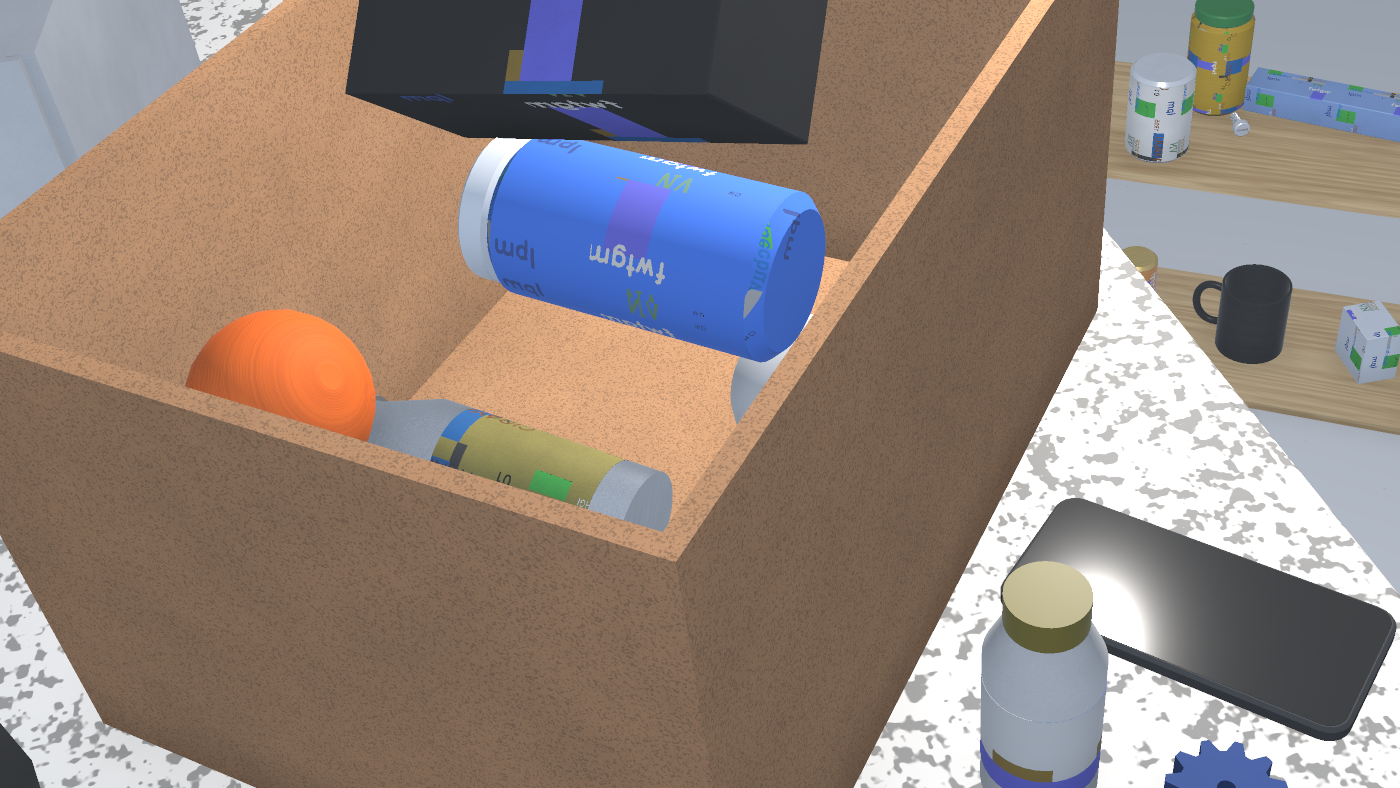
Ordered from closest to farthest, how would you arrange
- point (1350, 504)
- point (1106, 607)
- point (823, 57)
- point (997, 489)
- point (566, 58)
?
1. point (566, 58)
2. point (1106, 607)
3. point (997, 489)
4. point (823, 57)
5. point (1350, 504)

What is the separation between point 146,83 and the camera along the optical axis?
80.0 centimetres

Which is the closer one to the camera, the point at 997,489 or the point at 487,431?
the point at 487,431

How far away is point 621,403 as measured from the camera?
808mm

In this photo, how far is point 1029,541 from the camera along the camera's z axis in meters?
0.717

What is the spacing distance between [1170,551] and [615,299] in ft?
0.835

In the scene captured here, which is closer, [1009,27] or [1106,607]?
[1106,607]

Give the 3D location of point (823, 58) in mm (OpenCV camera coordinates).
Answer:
(59, -161, 797)

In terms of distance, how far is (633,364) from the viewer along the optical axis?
32.62 inches

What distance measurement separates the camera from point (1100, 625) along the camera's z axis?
668 millimetres

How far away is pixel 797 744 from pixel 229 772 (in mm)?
248

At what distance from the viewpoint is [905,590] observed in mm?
632

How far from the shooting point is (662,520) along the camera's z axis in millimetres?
645

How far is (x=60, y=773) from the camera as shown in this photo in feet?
2.221

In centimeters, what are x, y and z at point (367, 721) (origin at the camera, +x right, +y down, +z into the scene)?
(-11.5, 11.3, 57.5)

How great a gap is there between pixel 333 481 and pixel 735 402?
0.920ft

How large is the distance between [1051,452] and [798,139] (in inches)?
8.26
